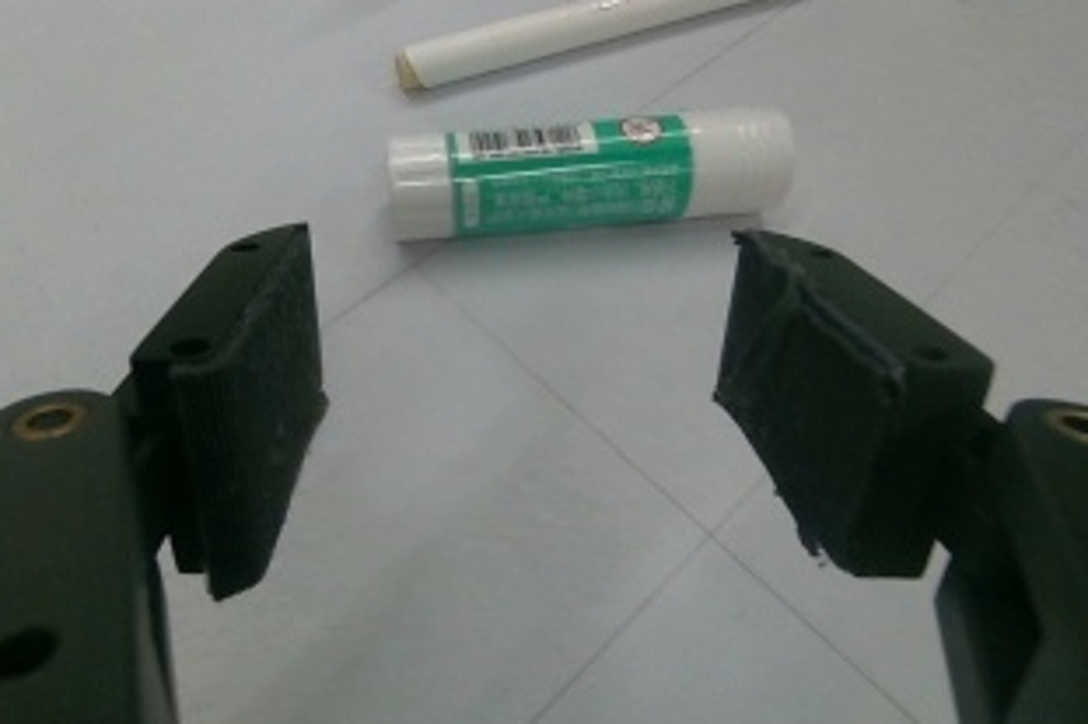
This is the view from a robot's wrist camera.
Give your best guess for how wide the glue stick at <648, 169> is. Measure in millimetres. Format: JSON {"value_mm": 24}
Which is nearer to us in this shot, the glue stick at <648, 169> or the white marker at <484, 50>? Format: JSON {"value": "glue stick"}
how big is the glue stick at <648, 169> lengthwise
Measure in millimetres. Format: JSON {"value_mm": 94}
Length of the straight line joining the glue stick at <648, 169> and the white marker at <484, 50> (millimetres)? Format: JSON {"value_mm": 72}
